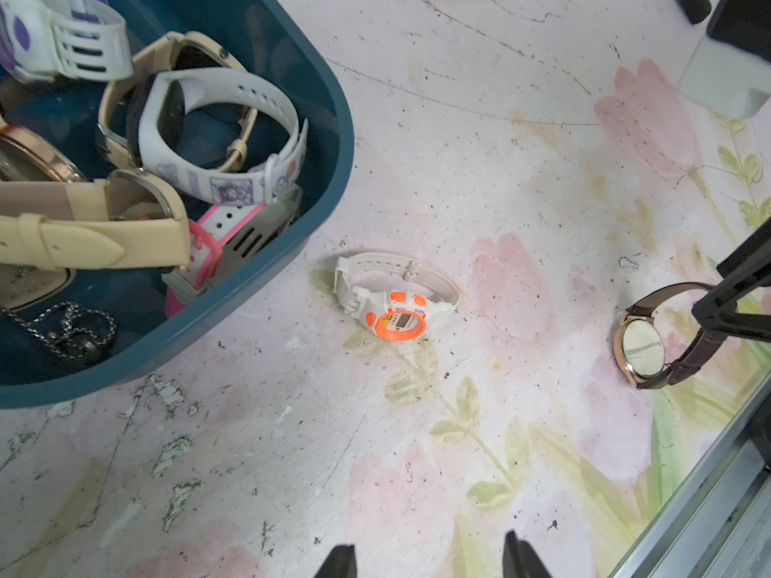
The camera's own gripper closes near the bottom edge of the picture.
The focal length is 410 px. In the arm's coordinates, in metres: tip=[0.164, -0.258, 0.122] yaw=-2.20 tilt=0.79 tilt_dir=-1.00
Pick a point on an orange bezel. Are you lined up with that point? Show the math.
Orange bezel: at (400, 335)
Spot straight below the gripper: (351, 507)
Gap right in the picture ≈ 0.020 m
Gap up in the picture ≈ 0.079 m
Picture right, in the arm's axes = (cos(yaw), sin(yaw)) = (cos(-2.20), sin(-2.20)) = (-0.589, -0.808)
Picture up, in the arm's axes = (-sin(yaw), cos(yaw)) = (0.808, -0.589)
Move = gap right × picture right + gap up × picture up = 0.020 × (-0.589, -0.808) + 0.079 × (0.808, -0.589) = (0.052, -0.063) m
Target = tip + move = (0.164, -0.258) + (0.052, -0.063) = (0.216, -0.321) m
Length of the move = √(0.052² + (-0.063)²) = 0.082 m
Lined up (within 0.02 m)? 0.082 ≥ 0.02, so no
